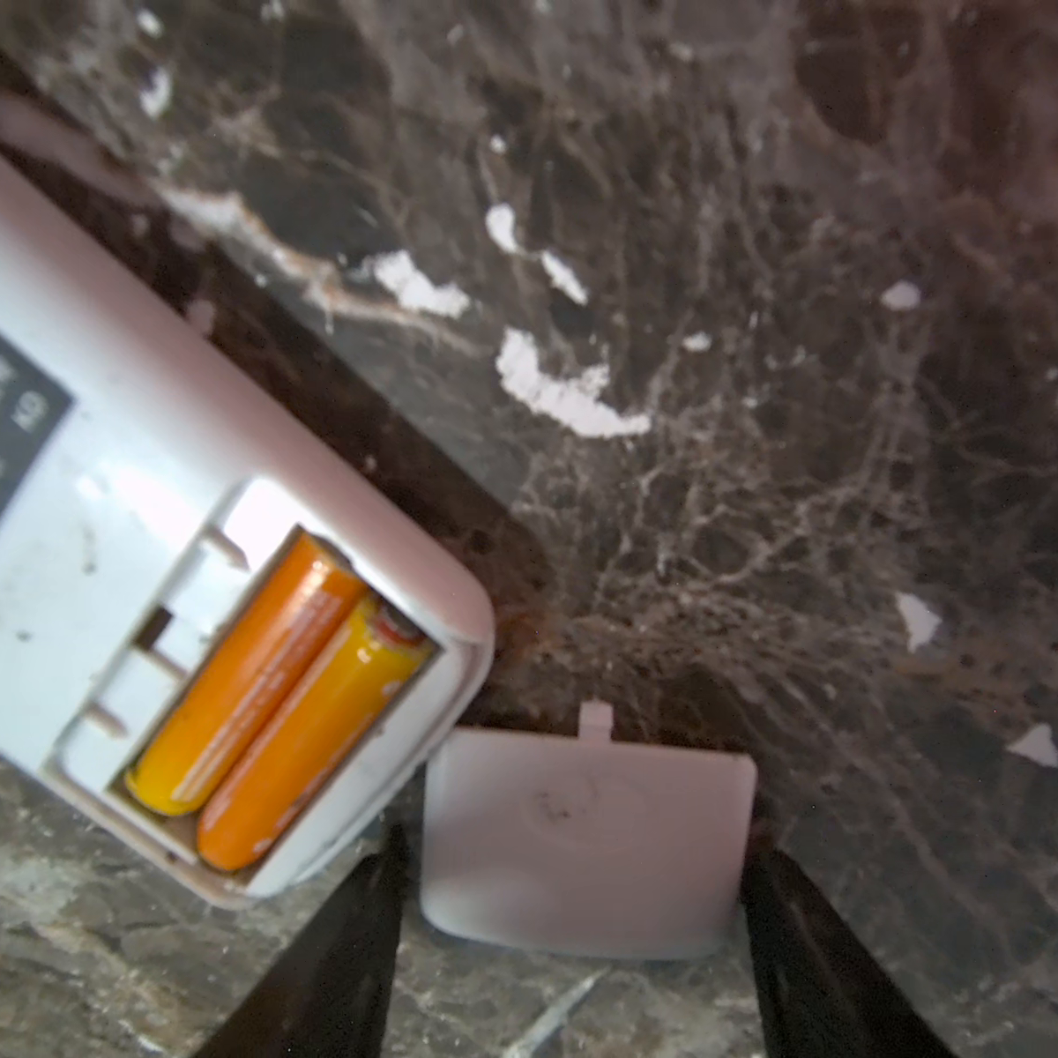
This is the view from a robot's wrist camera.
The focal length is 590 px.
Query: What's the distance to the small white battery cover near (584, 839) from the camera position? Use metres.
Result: 0.087 metres
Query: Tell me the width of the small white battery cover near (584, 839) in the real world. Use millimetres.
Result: 48 millimetres
